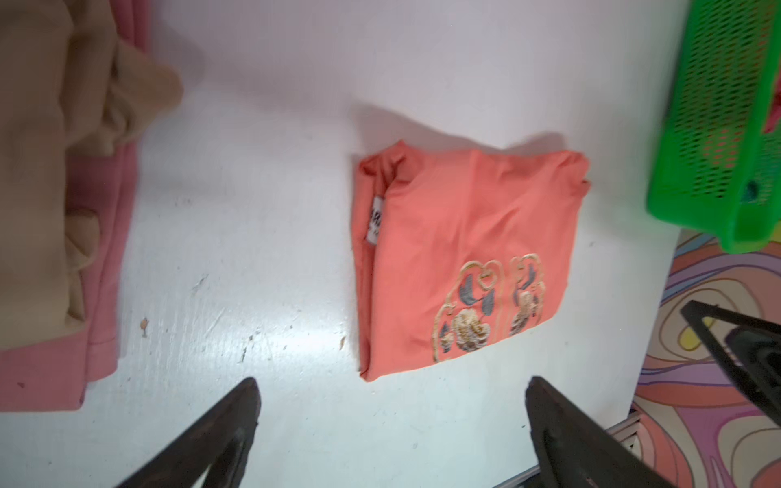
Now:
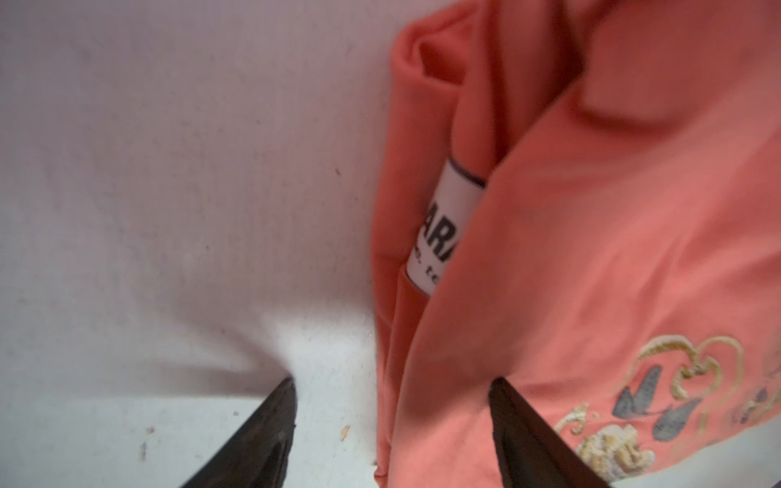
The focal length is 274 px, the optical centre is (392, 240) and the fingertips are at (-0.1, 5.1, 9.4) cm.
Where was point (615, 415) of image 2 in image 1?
[463, 302]
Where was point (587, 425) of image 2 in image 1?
[453, 310]
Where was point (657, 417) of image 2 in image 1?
[481, 302]
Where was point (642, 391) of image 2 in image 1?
[467, 287]
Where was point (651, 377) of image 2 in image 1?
[469, 280]
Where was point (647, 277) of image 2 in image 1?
[453, 235]
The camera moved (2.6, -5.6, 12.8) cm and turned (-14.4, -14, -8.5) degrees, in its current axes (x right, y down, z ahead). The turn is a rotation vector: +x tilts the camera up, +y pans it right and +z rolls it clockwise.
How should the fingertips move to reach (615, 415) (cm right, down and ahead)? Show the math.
In image 1: (463, 302)
Lens distortion: small
With the camera's turn undone = (463, 302) rotated by (14.4, 14, 8.5) degrees = (532, 250)
Shift in y = 250 − 415 = -165 px
Pixels from centre = 250 − 240 = 10 px
Depth = (focal length × move down − pixels from centre × move ahead) ÷ shift = (274 × (-5.6) − 10 × 12.8) ÷ (-165) = (-1534.4 − 128) ÷ (-165) = -1662.4 ÷ (-165) = 10.1 cm
Right of the camera ≈ 8.3 cm
Down from the camera ≈ 6.1 cm
Offset = (right, down, depth) − fingertips = (8.3, 6.1, 10.1) − (-0.1, 5.1, 9.4) = (8.4, 1.0, 0.7) cm
Would closing now pinch that exact spot? no
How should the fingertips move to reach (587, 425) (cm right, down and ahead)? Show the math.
In image 1: (453, 310)
Lens distortion: small
With the camera's turn undone = (453, 310) rotated by (14.4, 14, 8.5) degrees = (518, 256)
Shift in y = 256 − 425 = -169 px
Pixels from centre = 256 − 240 = 16 px
Depth = (focal length × move down − pixels from centre × move ahead) ÷ shift = (274 × (-5.6) − 16 × 12.8) ÷ (-169) = (-1534.4 − 204.8) ÷ (-169) = -1739.2 ÷ (-169) = 10.3 cm
Right of the camera ≈ 7.4 cm
Down from the camera ≈ 6.6 cm
Offset = (right, down, depth) − fingertips = (7.4, 6.6, 10.3) − (-0.1, 5.1, 9.4) = (7.5, 1.5, 0.9) cm
Would closing now pinch that exact spot? no
